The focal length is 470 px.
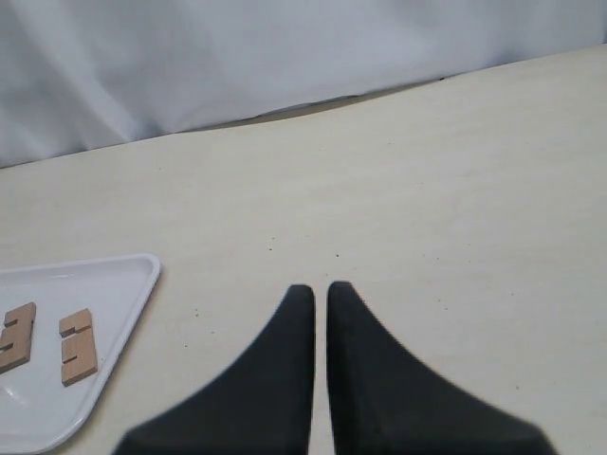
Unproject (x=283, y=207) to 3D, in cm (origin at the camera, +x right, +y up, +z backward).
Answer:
(-2.0, 0.1, -49.3)

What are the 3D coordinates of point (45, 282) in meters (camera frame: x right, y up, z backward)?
(-0.259, -0.076, -0.477)

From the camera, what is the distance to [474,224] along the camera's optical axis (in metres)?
0.407

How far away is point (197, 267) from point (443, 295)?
0.735 ft

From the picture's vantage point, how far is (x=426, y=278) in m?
0.367

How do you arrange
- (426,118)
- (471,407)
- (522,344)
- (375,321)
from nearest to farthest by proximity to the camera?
(471,407) < (375,321) < (522,344) < (426,118)

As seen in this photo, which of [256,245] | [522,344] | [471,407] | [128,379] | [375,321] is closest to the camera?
[471,407]

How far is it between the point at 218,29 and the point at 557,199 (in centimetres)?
45.8

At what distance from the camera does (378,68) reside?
65.0 centimetres

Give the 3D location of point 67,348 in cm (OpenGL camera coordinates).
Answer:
(-19.3, -11.6, -38.9)

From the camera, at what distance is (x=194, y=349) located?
1.185 ft

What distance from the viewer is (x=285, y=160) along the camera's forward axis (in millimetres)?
578

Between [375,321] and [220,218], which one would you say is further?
[220,218]

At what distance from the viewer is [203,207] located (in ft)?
1.734

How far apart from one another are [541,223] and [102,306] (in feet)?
1.272

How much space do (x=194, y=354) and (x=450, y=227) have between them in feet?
0.776

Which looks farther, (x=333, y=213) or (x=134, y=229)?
(x=134, y=229)

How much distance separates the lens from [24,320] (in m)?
0.426

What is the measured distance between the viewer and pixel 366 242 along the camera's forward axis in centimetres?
41.8

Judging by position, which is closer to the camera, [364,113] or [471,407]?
[471,407]

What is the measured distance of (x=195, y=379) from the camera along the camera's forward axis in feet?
1.107

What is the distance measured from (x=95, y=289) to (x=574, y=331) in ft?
1.310

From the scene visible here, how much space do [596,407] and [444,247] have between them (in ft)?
0.515
